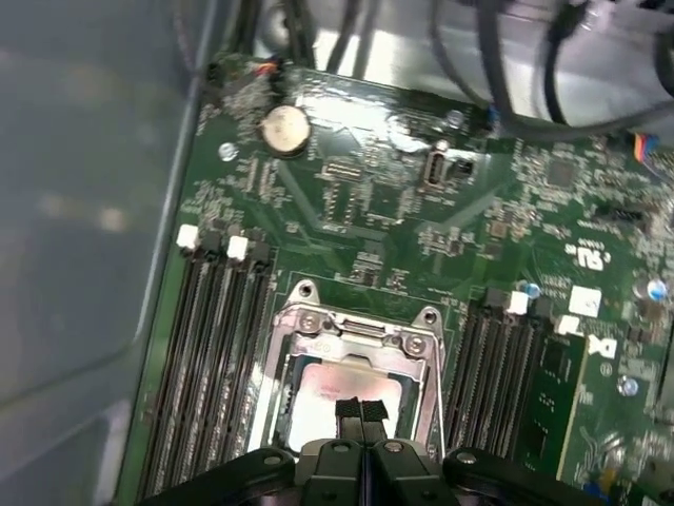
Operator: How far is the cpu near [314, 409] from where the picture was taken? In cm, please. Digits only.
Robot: 17.6
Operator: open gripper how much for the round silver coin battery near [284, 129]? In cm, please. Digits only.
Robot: 2.1
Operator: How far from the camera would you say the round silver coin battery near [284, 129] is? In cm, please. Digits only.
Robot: 17.9
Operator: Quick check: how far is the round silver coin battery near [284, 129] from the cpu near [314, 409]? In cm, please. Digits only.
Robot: 12.0
